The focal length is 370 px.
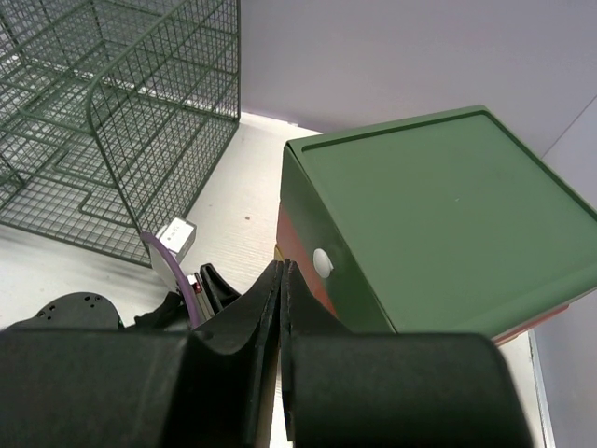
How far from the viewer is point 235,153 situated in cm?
58.4

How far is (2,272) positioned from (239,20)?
43.6 centimetres

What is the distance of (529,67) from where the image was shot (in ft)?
1.63

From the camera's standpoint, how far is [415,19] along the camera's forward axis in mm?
481

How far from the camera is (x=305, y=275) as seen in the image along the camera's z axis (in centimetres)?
31.3

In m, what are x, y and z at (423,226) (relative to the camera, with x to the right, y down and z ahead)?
(0.084, -0.002, 0.246)

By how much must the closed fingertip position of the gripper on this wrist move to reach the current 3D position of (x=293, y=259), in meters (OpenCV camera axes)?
(0.001, 0.011, 0.189)

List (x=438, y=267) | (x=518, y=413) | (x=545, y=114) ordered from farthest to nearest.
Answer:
(x=545, y=114) → (x=438, y=267) → (x=518, y=413)

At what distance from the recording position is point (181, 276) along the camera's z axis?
1.075 ft

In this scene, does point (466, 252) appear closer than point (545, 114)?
Yes

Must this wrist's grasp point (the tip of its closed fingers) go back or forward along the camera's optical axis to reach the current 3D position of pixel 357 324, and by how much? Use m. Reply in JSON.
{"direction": "forward", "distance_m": 0.087}

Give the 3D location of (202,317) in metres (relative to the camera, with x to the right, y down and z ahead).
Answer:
(-0.085, 0.078, 0.324)

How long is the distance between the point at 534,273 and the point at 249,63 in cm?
51.3

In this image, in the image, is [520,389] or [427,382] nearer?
[427,382]

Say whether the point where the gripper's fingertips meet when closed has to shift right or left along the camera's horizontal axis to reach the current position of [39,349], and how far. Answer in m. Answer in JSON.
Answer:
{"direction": "left", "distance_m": 0.017}

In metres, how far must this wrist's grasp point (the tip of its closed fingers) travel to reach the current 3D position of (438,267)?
0.12

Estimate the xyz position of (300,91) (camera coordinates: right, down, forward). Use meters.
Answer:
(0.003, -0.228, 0.605)

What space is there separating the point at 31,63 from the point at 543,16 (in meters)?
0.75

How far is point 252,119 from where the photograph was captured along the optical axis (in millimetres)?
640

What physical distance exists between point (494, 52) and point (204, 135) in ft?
1.44

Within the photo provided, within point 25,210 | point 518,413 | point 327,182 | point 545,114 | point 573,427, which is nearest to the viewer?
point 518,413

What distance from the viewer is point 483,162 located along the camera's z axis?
0.29 meters

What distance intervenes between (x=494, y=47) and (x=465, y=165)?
307 millimetres

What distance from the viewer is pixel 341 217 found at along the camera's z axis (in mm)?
241

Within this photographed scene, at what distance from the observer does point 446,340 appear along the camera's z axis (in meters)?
0.03

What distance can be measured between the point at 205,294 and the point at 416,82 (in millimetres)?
438

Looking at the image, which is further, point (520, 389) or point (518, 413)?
point (520, 389)
